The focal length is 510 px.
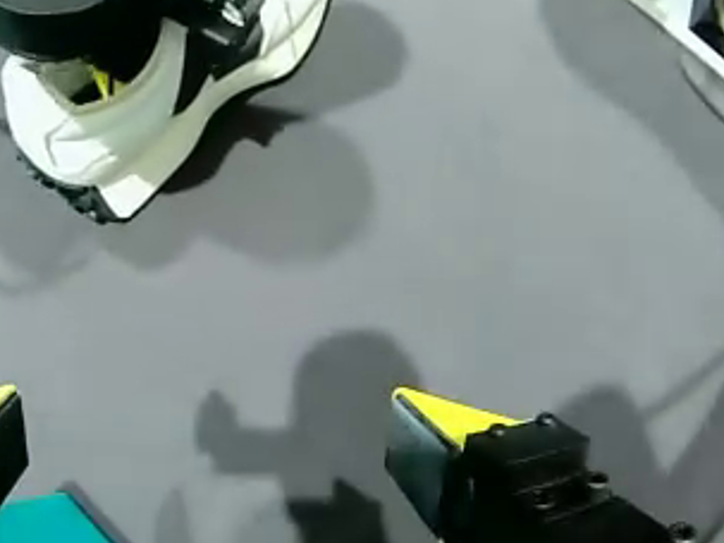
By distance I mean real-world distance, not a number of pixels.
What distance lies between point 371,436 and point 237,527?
0.305ft

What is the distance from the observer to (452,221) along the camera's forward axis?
0.324 meters

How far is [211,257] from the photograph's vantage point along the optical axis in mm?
304

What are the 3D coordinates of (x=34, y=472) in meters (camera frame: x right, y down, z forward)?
(-0.195, 0.135, 0.253)

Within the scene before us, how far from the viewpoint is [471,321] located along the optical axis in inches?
12.07

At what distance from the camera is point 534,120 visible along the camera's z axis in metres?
0.352

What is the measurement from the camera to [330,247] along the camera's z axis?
31.2cm

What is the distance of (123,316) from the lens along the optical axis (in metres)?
0.288

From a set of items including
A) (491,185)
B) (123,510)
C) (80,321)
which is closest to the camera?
(123,510)

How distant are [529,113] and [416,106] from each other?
0.088m

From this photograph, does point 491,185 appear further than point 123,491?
Yes

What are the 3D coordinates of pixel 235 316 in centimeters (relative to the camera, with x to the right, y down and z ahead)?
(-7.5, 2.8, 29.5)

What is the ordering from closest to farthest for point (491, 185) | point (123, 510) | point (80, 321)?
point (123, 510)
point (80, 321)
point (491, 185)

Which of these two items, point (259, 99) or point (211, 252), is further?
point (259, 99)

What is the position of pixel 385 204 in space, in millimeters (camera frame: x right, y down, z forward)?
(16, -42, 323)

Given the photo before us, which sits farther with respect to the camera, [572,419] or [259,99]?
[259,99]

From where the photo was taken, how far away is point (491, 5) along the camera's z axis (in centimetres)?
38.5

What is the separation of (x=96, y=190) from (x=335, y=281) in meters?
0.158

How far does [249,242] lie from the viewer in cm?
30.9

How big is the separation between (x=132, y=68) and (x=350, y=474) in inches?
10.40

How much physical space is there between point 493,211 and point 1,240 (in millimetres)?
344

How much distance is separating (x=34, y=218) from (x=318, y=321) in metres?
0.212

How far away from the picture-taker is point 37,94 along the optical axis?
0.695ft
